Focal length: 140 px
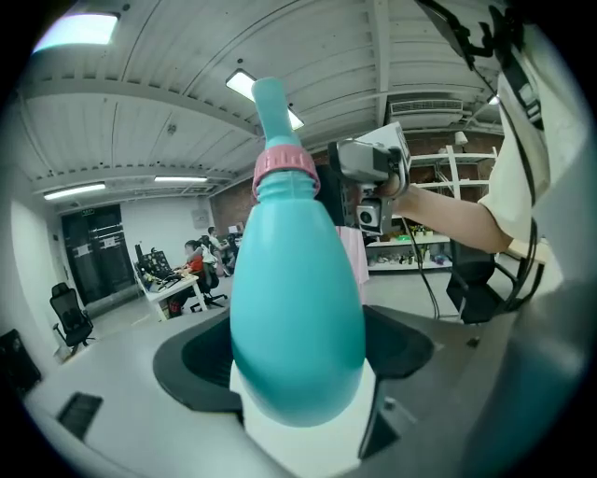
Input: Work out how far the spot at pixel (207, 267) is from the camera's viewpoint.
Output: Depth: 1.9 meters.
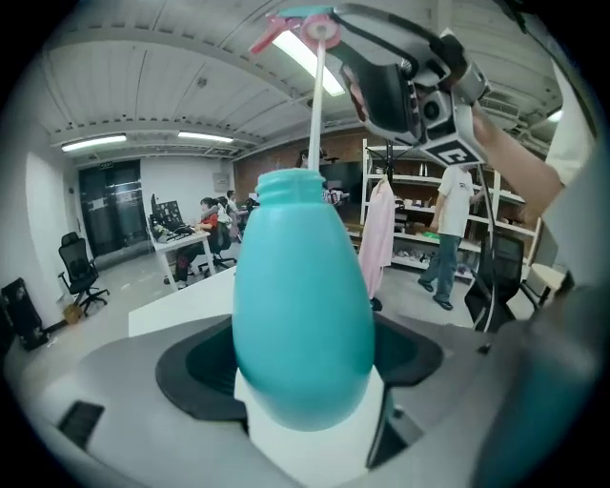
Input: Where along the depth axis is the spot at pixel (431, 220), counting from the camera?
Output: About 2.1 meters.
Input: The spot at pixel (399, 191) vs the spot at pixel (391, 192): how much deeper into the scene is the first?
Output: 1.3 meters more distance.
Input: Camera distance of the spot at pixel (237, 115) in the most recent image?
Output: About 2.3 meters from the camera.
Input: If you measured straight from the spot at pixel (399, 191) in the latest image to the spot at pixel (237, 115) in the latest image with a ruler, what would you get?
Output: roughly 3.7 meters
